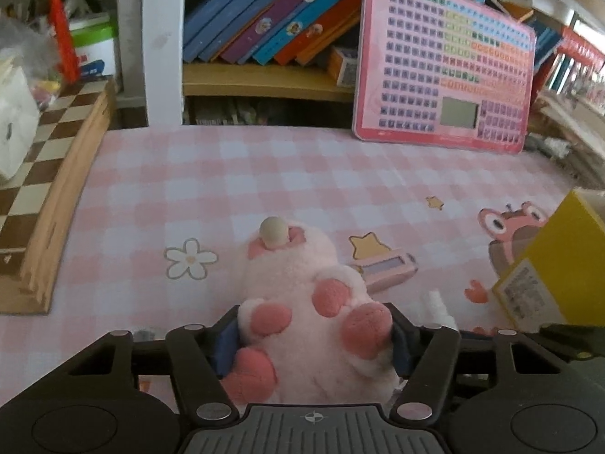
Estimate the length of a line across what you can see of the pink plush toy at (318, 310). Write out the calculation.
Real size ~ 5.4 cm
Edge pixels: (241, 311), (388, 310)
Apparent size = sqrt((388 - 241)**2 + (311 - 310)**2) = 147 px
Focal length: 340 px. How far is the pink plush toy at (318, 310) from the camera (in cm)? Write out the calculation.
Depth = focal length * real size / apparent size = 340 * 5.4 / 147 = 12.5 cm
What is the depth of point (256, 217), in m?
0.277
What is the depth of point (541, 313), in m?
0.218
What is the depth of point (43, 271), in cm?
17.3
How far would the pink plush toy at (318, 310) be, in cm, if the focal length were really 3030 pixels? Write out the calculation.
Depth = focal length * real size / apparent size = 3030 * 5.4 / 147 = 111.3 cm
